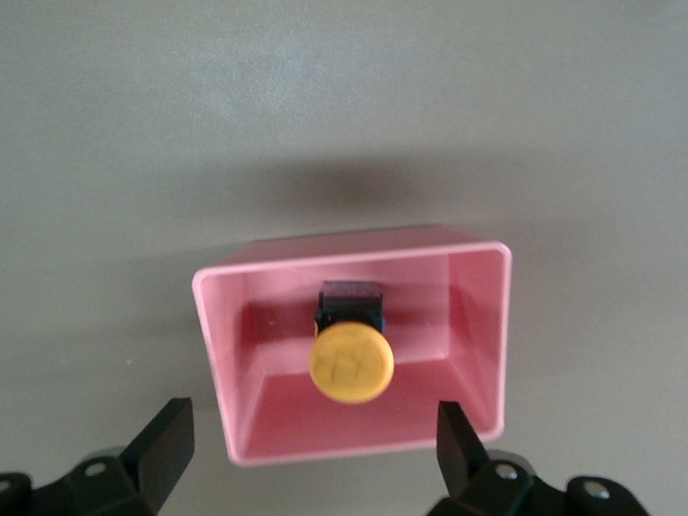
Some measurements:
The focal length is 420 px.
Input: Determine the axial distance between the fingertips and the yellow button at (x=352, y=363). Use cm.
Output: 2.6 centimetres
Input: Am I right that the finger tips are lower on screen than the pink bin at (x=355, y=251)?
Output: Yes
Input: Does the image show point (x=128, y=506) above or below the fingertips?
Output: Below
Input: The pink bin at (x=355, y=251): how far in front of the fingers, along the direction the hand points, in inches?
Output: 1.6 inches
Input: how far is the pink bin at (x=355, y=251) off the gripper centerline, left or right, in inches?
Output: Right by 0.6 inches
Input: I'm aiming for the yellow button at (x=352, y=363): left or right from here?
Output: Right
